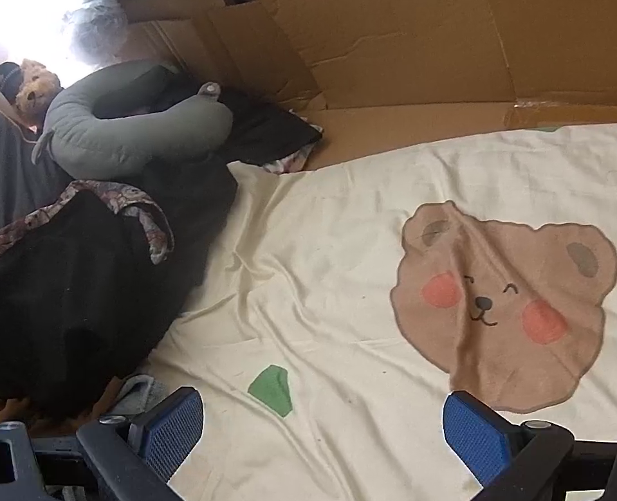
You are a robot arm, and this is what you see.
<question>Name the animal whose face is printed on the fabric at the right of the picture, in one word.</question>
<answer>Bear</answer>
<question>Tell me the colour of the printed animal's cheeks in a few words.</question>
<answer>Pinkish red</answer>
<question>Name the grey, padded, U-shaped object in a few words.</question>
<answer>A neck pillow</answer>
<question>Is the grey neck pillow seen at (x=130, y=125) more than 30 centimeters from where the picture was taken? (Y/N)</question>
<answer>Y</answer>
